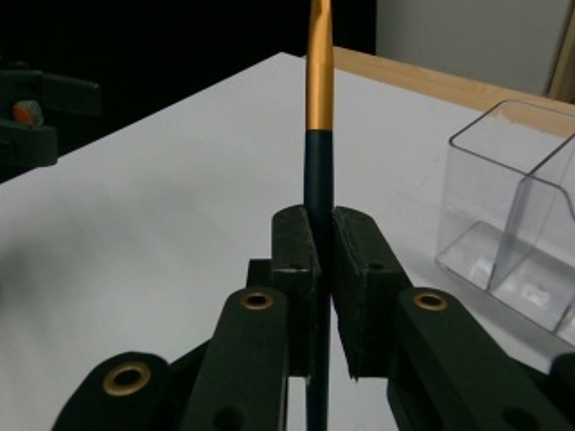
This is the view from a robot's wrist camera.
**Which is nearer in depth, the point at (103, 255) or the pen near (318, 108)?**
the pen near (318, 108)

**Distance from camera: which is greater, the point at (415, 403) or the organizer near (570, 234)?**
the organizer near (570, 234)

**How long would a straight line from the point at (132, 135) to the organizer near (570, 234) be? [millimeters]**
473mm

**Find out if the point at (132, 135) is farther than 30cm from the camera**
yes

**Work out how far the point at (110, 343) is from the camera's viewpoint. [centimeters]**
27.1cm

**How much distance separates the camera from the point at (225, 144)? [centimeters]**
44.6cm

